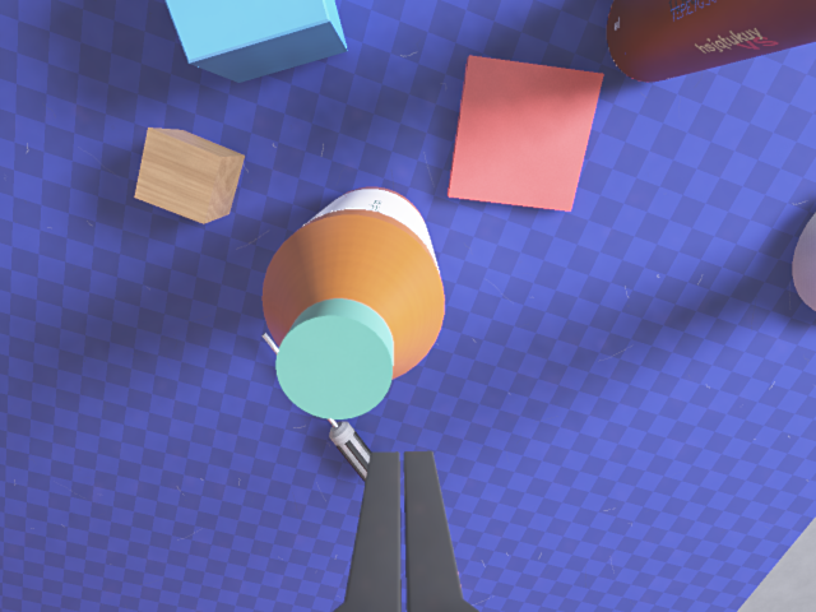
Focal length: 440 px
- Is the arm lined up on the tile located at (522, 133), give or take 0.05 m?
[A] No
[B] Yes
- [A]
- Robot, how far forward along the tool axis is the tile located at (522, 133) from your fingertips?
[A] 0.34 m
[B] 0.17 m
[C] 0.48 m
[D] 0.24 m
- [B]
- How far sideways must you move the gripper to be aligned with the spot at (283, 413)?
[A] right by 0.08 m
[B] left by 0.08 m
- [B]
